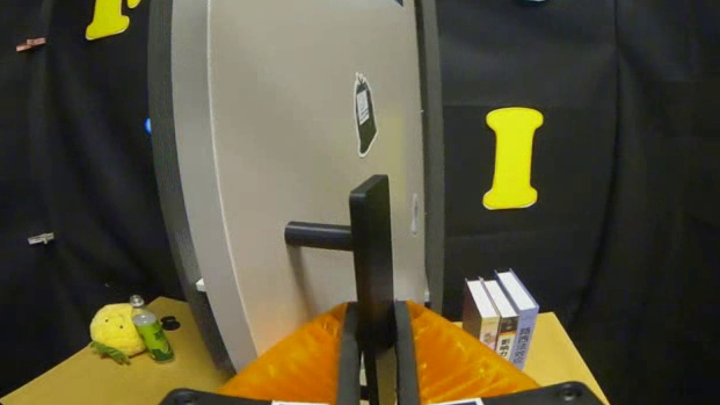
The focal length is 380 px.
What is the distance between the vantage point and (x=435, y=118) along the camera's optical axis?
1.235 ft

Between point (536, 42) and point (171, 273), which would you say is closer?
point (536, 42)

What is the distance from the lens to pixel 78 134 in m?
0.82

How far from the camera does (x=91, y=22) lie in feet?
2.48

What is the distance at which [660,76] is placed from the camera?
24.70 inches

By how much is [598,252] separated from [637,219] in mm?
187

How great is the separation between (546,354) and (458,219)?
0.44 m

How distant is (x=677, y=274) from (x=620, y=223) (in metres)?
0.25

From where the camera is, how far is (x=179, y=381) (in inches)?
24.83

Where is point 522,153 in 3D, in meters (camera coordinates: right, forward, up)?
(0.393, 0.854, 0.125)

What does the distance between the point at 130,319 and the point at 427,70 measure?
79.3 cm

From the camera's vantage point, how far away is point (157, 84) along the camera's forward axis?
427 mm

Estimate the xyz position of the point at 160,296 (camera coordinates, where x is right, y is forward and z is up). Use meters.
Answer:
(-0.565, 0.956, -0.330)

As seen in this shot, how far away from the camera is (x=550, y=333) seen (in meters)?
0.73

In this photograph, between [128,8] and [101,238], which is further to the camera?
[101,238]

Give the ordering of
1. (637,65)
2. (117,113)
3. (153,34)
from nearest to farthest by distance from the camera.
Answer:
1. (153,34)
2. (637,65)
3. (117,113)

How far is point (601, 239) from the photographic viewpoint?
36.13 inches
